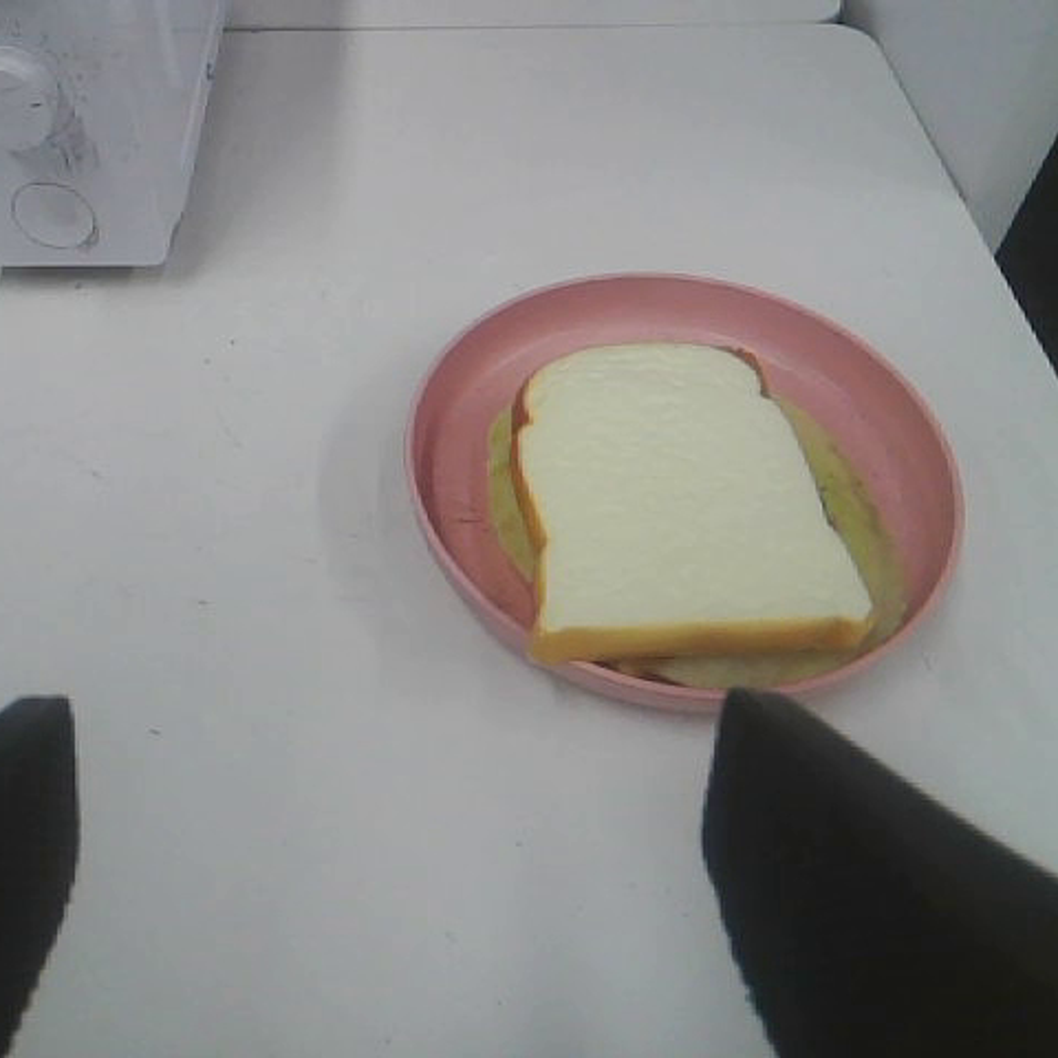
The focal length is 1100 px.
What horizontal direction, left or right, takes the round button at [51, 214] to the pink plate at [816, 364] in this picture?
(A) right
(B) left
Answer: (A)
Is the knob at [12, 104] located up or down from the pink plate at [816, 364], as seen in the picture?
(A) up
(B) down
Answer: (A)
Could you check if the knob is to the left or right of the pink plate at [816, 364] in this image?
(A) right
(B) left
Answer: (B)
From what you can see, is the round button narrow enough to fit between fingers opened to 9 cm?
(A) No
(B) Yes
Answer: (B)
